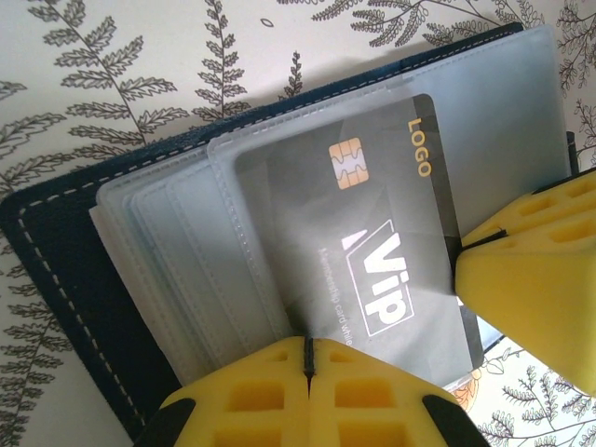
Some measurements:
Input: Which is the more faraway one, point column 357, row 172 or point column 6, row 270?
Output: point column 357, row 172
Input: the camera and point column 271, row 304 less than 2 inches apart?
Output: nope
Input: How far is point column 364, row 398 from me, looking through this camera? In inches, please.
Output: 2.8 inches
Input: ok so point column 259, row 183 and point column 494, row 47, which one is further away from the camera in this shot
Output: point column 494, row 47
